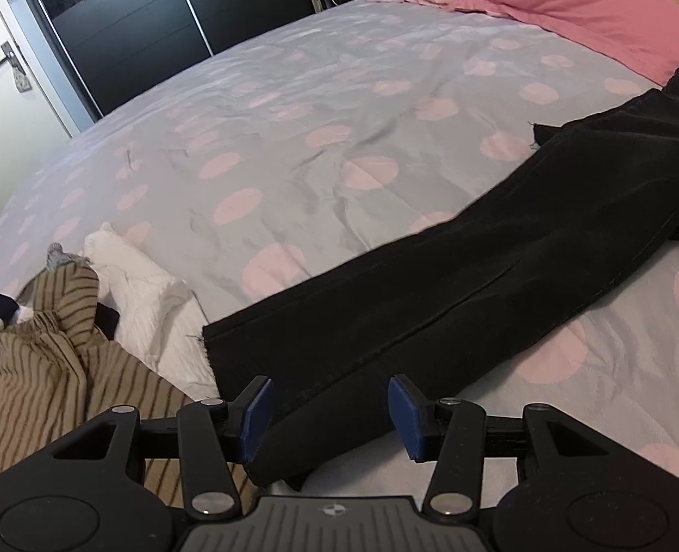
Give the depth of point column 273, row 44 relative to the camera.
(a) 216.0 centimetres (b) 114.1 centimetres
b
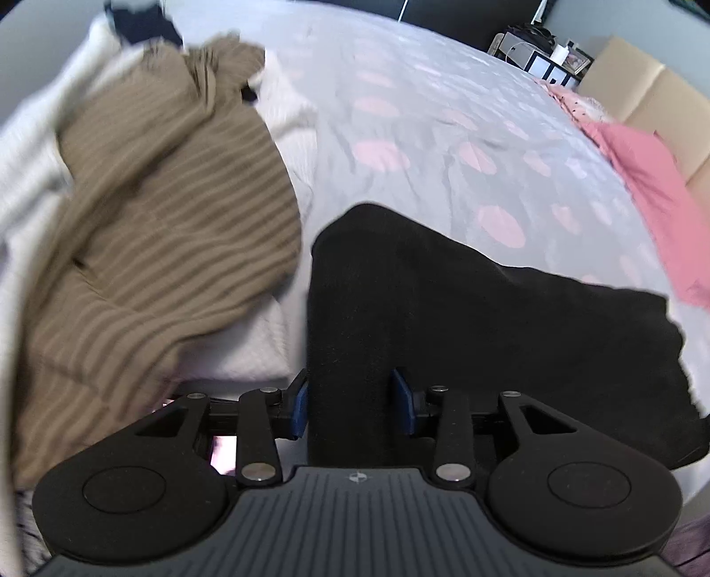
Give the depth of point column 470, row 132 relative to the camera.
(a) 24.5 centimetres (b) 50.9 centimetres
b
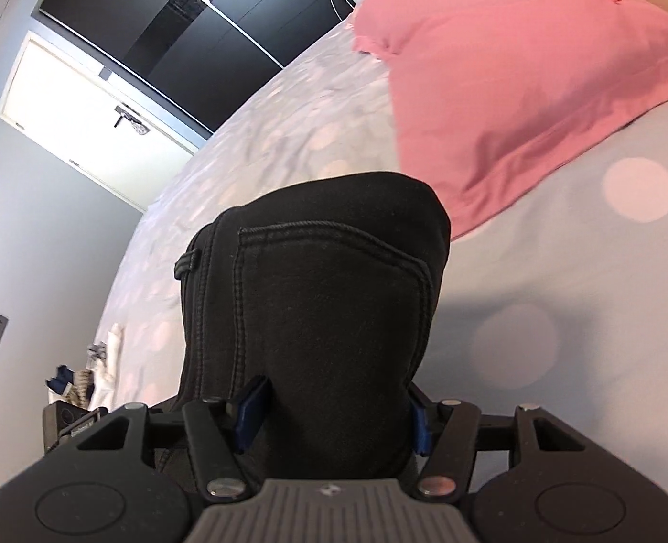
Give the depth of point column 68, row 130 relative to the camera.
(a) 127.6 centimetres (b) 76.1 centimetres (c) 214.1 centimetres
c
